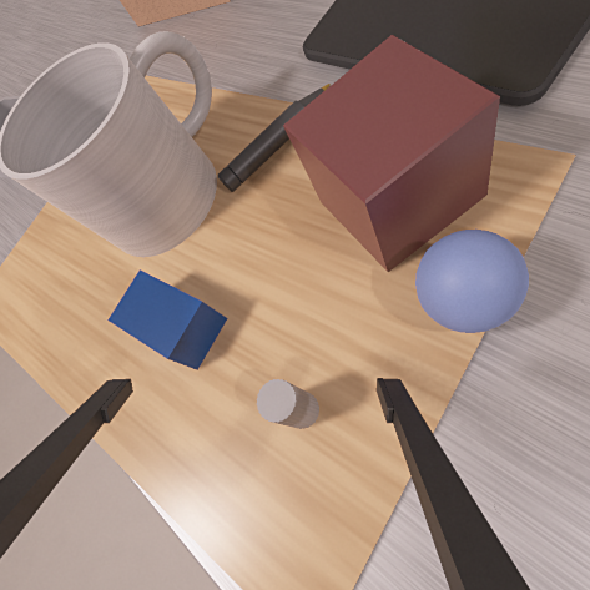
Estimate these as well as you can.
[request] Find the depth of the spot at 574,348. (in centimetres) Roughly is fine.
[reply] 15 centimetres
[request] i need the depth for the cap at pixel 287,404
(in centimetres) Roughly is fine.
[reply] 15 centimetres
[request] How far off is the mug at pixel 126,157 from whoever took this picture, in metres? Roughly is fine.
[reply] 0.19 metres
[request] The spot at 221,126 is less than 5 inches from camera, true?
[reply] nope
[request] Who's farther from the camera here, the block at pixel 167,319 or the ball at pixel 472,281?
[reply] the block
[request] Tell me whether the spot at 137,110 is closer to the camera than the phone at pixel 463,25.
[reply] yep
